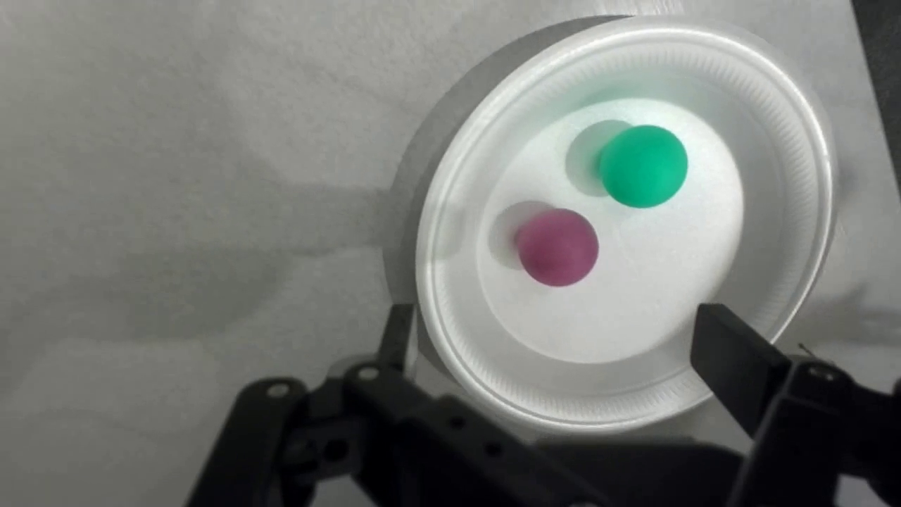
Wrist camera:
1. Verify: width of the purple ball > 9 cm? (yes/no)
no
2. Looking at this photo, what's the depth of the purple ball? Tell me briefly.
24.6 cm, roughly.
